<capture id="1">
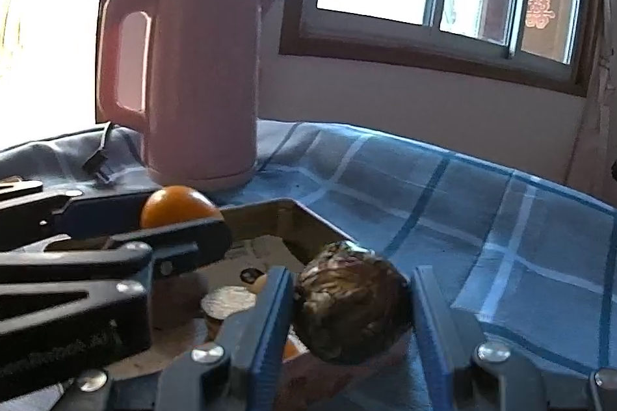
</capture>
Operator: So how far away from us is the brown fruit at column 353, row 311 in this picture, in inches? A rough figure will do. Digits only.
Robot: 4
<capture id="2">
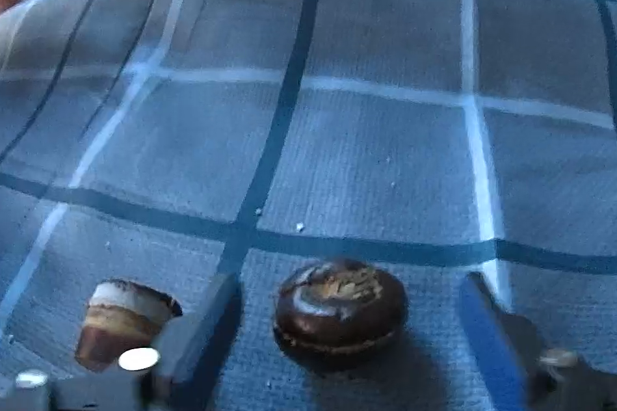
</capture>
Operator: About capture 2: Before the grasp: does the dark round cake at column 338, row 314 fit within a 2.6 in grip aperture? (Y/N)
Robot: Y.
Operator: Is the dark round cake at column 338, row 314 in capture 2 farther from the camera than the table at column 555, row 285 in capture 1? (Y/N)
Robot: N.
